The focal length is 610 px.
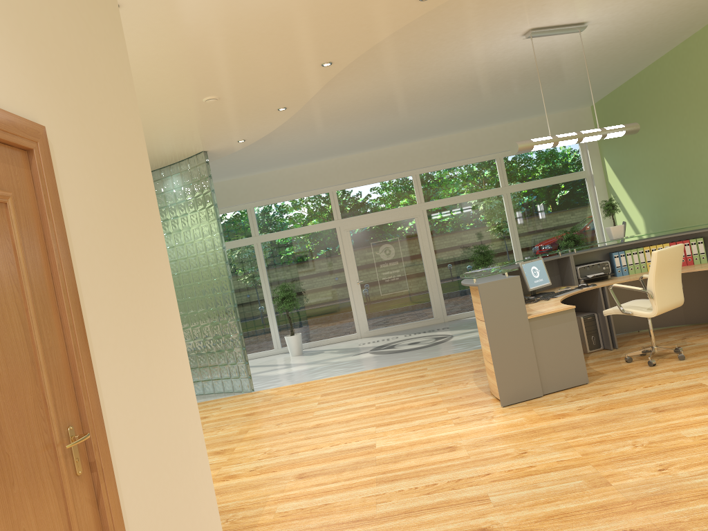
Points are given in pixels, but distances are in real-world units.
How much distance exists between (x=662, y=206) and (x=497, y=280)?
5.71 meters

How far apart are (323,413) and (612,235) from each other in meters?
3.96

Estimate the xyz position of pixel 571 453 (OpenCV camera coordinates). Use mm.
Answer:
(1390, 1200, 3919)

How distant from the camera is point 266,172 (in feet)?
38.8

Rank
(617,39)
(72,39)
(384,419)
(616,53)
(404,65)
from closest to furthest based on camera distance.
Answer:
1. (72,39)
2. (384,419)
3. (404,65)
4. (617,39)
5. (616,53)

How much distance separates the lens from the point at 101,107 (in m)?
2.64

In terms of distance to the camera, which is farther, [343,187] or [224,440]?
[343,187]

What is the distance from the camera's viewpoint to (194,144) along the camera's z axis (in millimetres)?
7857

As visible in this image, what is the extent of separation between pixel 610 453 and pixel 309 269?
859 cm

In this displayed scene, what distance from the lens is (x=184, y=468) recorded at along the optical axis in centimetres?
277

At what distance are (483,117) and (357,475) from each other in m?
7.81

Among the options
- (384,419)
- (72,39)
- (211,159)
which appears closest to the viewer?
(72,39)

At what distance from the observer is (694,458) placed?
3.48 m

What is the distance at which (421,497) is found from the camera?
3689mm

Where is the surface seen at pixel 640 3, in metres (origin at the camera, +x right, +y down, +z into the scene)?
(2.93, -2.68, 6.26)

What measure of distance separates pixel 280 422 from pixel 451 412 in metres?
1.87

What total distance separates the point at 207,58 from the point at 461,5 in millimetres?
2260

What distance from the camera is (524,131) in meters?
11.7

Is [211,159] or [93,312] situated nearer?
[93,312]

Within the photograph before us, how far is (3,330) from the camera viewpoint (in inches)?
66.2

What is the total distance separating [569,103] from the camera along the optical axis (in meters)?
10.9

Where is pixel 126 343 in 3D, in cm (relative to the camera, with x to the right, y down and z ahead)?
(-90, 31, 242)

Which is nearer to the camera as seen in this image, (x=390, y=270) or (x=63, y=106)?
(x=63, y=106)
